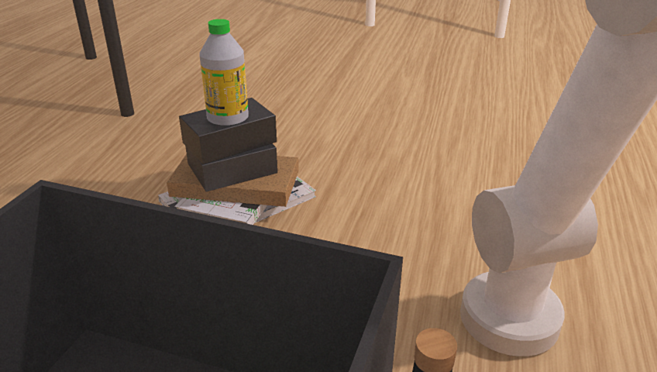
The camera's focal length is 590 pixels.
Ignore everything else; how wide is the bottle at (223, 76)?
~6.2 centimeters
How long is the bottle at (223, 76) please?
~15.3 centimeters
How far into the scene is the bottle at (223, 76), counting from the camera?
~84.8 centimeters
